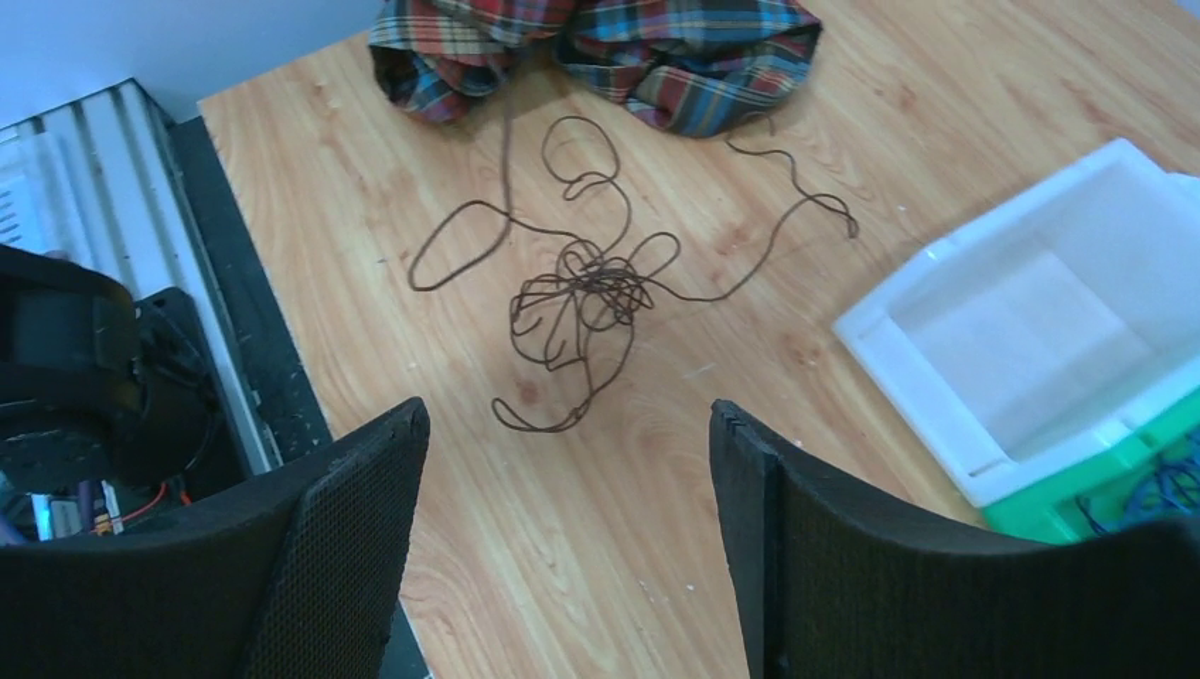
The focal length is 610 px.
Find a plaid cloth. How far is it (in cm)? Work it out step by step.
Position in the image: (698, 62)
Edge pixels: (375, 68), (807, 68)
Apparent span = 807 − 375 = 432 px
Actual span ≈ 30.2 cm
Distance from the camera = focal length × actual span ÷ apparent span = 610 × 30.2 ÷ 432 = 42.6 cm
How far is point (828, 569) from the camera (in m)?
0.076
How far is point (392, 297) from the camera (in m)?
0.400
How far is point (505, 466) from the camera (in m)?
0.354
